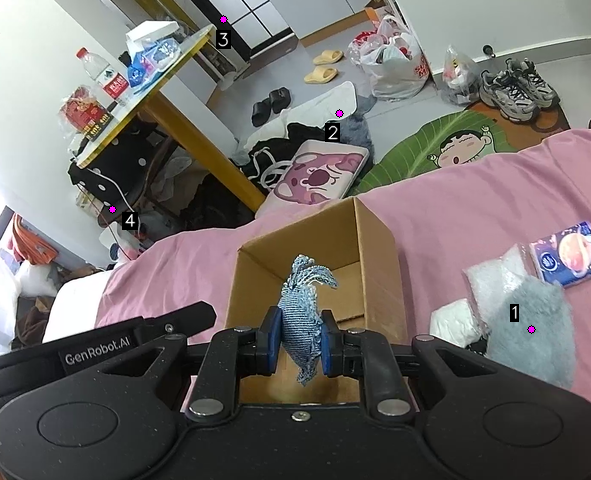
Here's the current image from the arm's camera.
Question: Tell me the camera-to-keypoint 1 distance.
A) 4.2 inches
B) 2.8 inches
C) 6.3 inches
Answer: C) 6.3 inches

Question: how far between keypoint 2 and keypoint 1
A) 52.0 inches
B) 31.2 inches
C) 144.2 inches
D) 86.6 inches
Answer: A) 52.0 inches

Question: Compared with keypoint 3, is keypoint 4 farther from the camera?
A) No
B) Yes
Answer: A) No

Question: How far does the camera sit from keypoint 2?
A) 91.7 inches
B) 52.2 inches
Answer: B) 52.2 inches

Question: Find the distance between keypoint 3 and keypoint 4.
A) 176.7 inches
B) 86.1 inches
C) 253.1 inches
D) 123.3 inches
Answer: B) 86.1 inches

